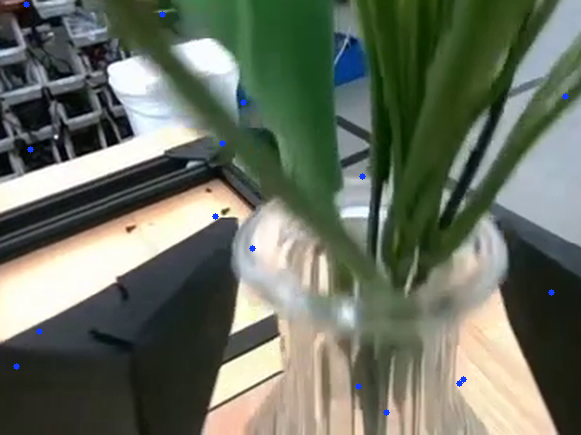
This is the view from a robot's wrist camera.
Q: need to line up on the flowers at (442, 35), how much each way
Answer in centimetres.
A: 0.8 cm to the right / 4.5 cm up
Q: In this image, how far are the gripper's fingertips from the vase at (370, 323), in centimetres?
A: 2.4 cm
